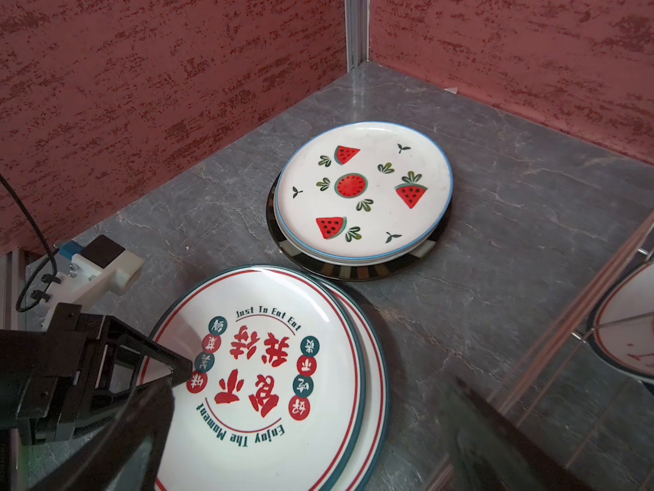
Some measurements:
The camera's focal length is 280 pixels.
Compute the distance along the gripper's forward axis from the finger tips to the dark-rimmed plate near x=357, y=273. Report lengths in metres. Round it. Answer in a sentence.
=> Counting only the direction the gripper points, the dark-rimmed plate near x=357, y=273 is ahead of the jaw tips by 0.18 metres.
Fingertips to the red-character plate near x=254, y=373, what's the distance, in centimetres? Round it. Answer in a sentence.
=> Measured at the fingertips, my distance to the red-character plate near x=254, y=373 is 18 centimetres.
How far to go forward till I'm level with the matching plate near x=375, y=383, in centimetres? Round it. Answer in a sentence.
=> The approach-axis offset between the TCP and the matching plate near x=375, y=383 is 9 centimetres.
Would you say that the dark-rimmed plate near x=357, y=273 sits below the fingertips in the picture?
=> No.
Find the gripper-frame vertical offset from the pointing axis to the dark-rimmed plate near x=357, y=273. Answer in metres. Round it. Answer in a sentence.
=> In the gripper's frame, the vertical correction needed to align with the dark-rimmed plate near x=357, y=273 is 0.07 metres down.
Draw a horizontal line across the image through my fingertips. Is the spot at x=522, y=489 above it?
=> No.
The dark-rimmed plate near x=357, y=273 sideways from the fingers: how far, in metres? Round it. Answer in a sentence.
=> The side offset from the fingertips to the dark-rimmed plate near x=357, y=273 works out to 0.05 metres to the right.
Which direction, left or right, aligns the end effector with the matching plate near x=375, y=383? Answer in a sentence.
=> Compared with the jaws, the matching plate near x=375, y=383 is off to the right.
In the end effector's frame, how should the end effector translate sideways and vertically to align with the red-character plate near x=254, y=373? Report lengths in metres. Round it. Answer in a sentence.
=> To line the gripper up with the red-character plate near x=254, y=373 in its own frame, it should move 0.05 metres to the left and 0.13 metres down.
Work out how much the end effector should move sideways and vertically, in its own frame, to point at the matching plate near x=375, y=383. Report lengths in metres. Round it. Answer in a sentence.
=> The sideways and vertical offset from the gripper's axis to the matching plate near x=375, y=383 is 0.06 metres to the right and 0.11 metres down.
